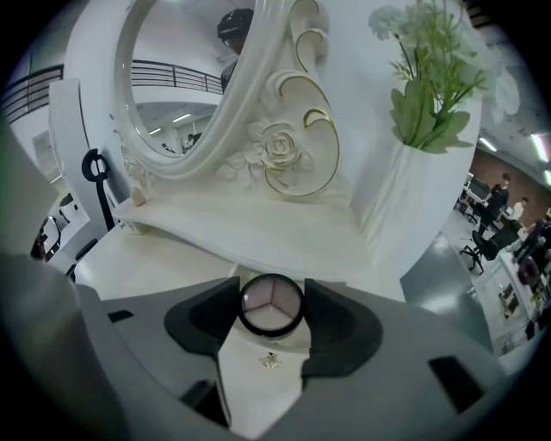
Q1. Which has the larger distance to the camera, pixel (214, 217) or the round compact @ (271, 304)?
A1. pixel (214, 217)

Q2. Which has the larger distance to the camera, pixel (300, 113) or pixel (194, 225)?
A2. pixel (194, 225)

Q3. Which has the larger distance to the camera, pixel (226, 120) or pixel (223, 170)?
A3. pixel (223, 170)

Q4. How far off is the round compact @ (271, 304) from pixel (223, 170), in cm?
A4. 22.9

